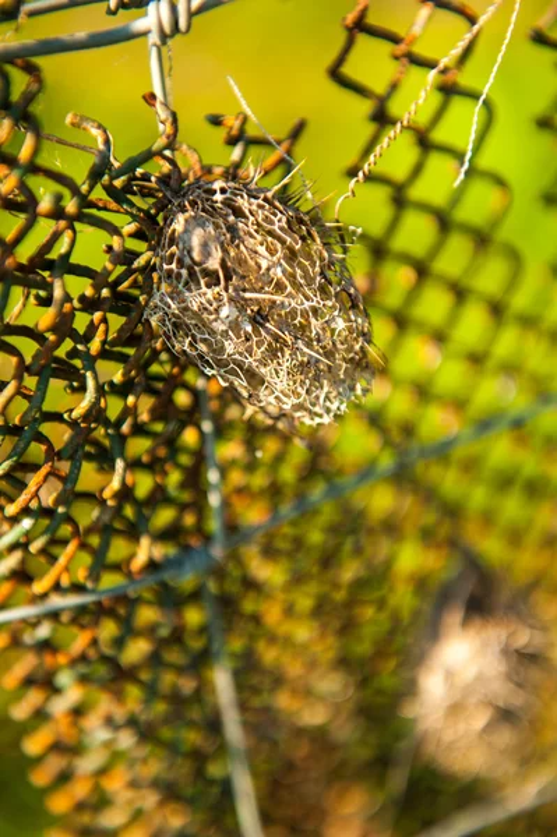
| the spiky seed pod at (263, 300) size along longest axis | 5 centimetres |
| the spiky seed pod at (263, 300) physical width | 3 centimetres |
